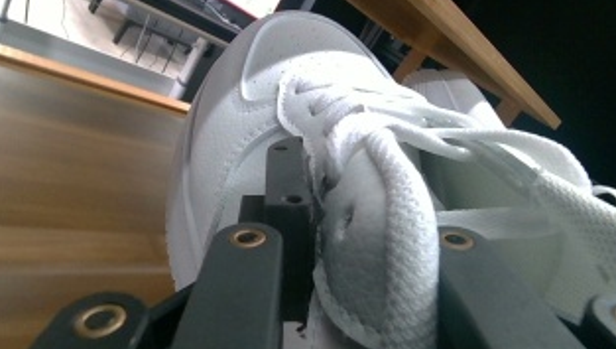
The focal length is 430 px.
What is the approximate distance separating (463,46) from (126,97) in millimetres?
279

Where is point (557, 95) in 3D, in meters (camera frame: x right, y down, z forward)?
(0.707, -0.223, 1.221)

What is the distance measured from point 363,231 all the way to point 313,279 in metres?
0.014

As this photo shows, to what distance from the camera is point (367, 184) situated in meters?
0.091

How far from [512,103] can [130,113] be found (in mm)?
356

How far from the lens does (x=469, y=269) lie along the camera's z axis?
6.9 cm

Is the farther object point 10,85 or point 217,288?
point 10,85

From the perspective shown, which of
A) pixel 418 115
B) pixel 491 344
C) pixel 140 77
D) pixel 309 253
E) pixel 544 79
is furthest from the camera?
pixel 140 77

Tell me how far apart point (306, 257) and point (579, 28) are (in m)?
1.429

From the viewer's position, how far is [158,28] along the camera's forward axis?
237.9 centimetres

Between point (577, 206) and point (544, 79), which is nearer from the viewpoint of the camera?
point (577, 206)

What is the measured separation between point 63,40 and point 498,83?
1.770 metres

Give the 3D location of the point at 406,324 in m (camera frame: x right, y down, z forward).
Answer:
(0.016, 0.024, 0.068)

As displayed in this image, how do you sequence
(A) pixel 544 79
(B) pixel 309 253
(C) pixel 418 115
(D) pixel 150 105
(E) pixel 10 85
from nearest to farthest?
(B) pixel 309 253
(C) pixel 418 115
(E) pixel 10 85
(D) pixel 150 105
(A) pixel 544 79

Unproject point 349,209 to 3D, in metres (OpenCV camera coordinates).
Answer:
(0.009, 0.007, 0.089)

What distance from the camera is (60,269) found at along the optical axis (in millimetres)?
407

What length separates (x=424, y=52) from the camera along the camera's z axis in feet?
1.593

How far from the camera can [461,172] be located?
0.127 meters

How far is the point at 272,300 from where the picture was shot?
0.062 metres

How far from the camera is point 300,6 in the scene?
181.7cm

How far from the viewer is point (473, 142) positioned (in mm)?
121

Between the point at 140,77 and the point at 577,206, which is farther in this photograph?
the point at 140,77

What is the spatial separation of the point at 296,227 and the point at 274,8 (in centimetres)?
195.8
